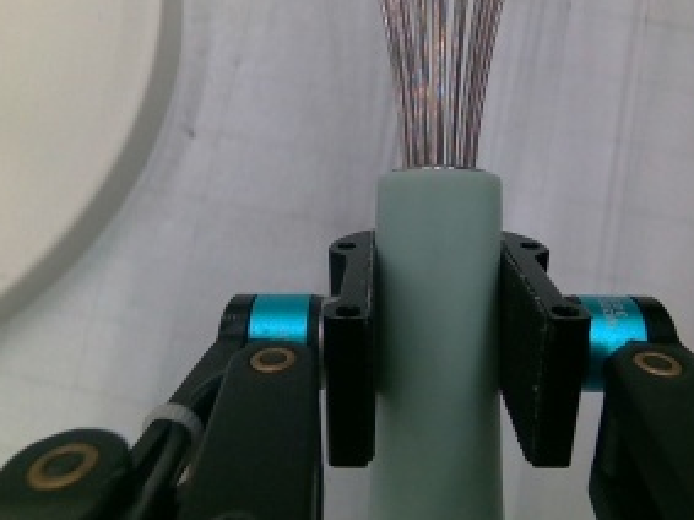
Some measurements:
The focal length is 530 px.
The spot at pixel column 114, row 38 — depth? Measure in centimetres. 15.3 cm
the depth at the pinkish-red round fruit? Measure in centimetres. not found
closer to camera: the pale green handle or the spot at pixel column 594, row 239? the pale green handle
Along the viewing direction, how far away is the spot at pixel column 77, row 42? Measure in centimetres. 15.4 cm
